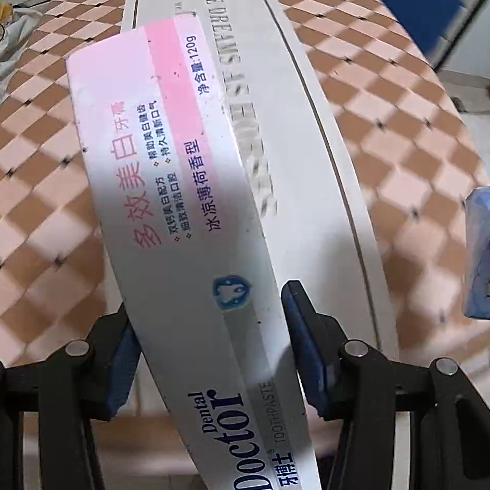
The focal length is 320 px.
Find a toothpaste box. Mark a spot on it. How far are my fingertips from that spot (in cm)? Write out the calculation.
Where the fingertips would meet: at (216, 286), depth ≈ 13.1 cm
Toothpaste box: at (170, 189), depth ≈ 9.0 cm
Forward = object depth − fingertip depth = 9.0 − 13.1 = -4.1 cm
Right of the fingertips ≈ -1.3 cm
Down from the fingertips ≈ -3.9 cm
Total distance = √(forward² + right² + down²) = √((-4.1)² + (-1.3)² + (-3.9)²) = 5.8 cm
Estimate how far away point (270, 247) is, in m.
0.349
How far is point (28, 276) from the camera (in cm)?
34.3
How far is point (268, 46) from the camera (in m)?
0.488
